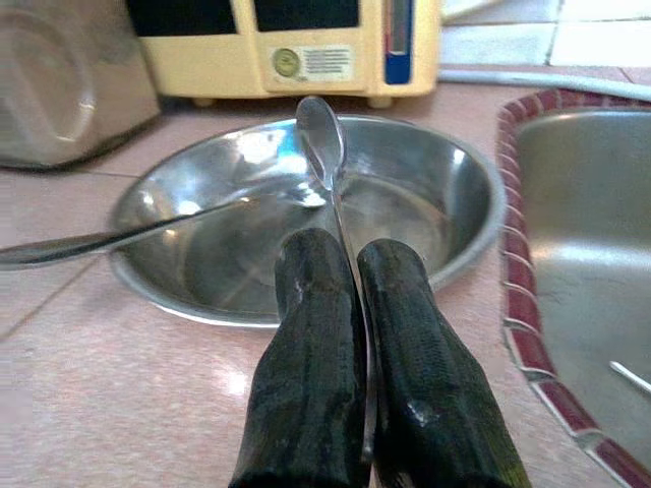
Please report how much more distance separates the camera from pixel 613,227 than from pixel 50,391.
Around 21.9 cm, I think.

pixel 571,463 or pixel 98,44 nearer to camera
Pixel 571,463 is closer.

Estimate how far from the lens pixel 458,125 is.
Looks like 28.8 cm.

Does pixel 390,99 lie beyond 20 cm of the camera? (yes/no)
Yes

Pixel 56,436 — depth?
I'd estimate 12.8 cm.

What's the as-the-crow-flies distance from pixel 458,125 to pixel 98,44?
They're about 24.5 cm apart.

